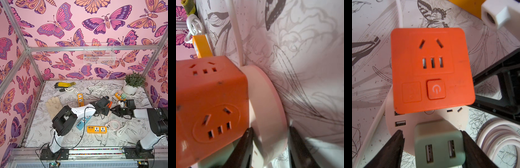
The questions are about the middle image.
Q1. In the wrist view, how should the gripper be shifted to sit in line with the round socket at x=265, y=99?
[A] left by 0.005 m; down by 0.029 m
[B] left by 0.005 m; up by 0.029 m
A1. B

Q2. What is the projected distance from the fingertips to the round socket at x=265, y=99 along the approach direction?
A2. 0.011 m

